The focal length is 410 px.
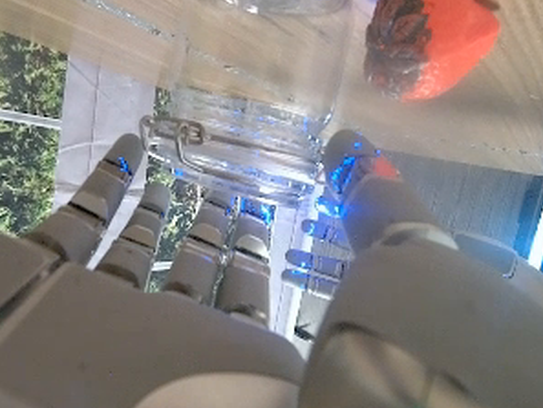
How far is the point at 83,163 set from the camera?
552 mm

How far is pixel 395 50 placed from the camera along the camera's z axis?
17.0 cm

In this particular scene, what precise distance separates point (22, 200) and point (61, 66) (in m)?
0.17

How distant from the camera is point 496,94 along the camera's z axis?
31.5cm

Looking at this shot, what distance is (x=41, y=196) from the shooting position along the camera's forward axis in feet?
1.68

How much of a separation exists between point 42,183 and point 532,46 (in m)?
0.52

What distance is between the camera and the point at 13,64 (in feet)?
1.49

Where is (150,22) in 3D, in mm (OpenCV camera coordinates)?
(-92, -126, 294)

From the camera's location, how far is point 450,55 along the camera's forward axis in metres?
0.17

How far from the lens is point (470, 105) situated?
13.97 inches

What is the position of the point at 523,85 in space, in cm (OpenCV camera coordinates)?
(15.4, -6.9, 28.2)

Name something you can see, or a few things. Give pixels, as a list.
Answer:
- clear hinged jar (245, 85)

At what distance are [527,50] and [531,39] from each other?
1.5cm

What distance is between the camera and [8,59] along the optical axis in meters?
0.45

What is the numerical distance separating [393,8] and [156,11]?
16.8 centimetres
